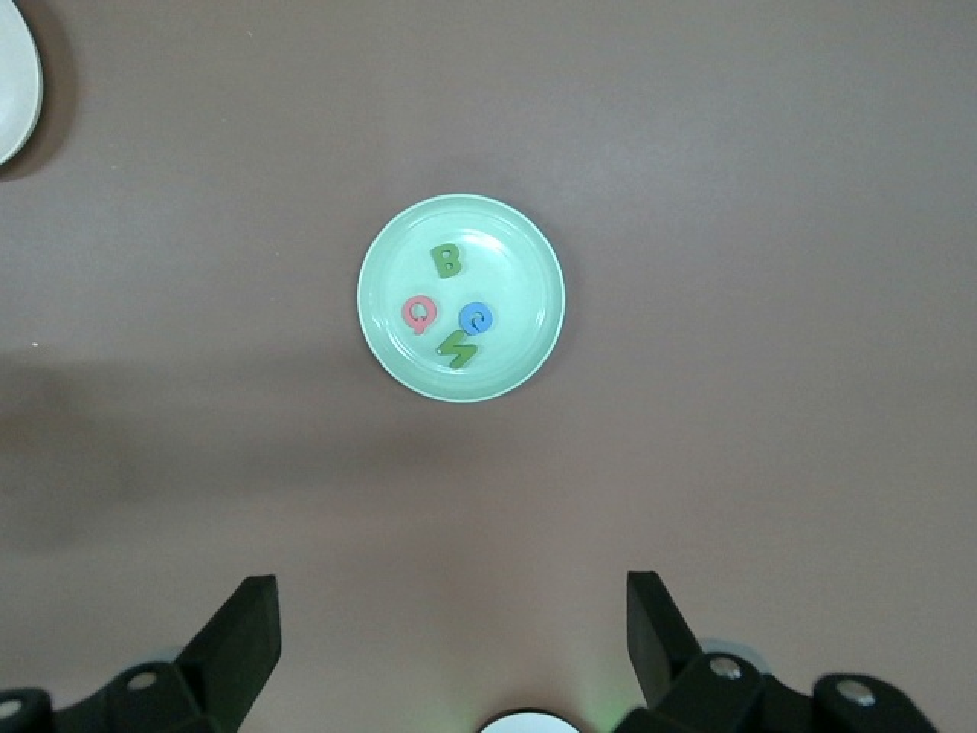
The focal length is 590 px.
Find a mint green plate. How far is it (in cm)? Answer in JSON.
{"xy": [460, 293], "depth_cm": 58.5}
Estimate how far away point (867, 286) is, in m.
0.58
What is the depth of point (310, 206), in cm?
57.5
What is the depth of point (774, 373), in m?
0.60
